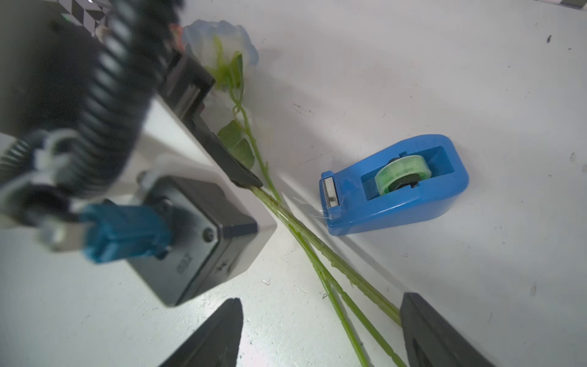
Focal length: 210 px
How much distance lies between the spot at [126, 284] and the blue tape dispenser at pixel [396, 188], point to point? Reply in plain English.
Approximately 29.0 centimeters.
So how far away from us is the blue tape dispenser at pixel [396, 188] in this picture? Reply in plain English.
It's roughly 17.0 centimeters from the lens.
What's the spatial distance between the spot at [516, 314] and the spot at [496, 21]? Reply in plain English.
33.8 centimeters or so.
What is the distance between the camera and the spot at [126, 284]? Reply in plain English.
Roughly 22.3 centimeters.
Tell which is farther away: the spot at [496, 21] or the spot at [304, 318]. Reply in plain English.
I think the spot at [496, 21].
